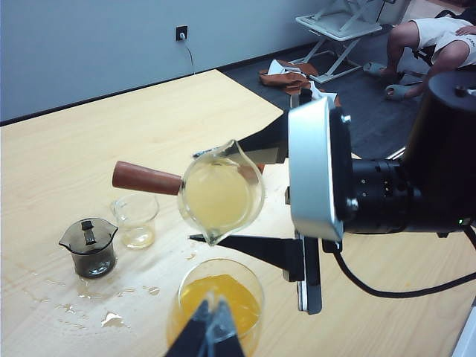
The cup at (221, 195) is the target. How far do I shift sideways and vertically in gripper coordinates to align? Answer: 0.9 cm left, then 4.8 cm down
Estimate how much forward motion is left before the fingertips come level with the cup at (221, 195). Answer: 14.1 cm
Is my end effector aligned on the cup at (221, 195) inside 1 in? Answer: No
